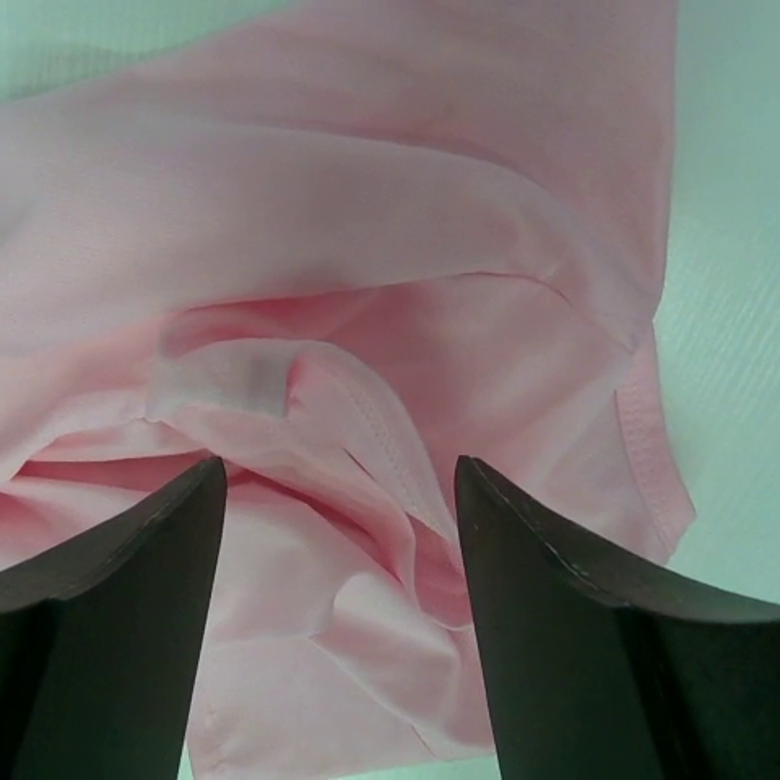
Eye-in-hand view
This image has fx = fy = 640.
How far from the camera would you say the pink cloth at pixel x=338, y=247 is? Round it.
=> 18 cm
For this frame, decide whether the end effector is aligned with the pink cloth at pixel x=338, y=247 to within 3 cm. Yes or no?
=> Yes
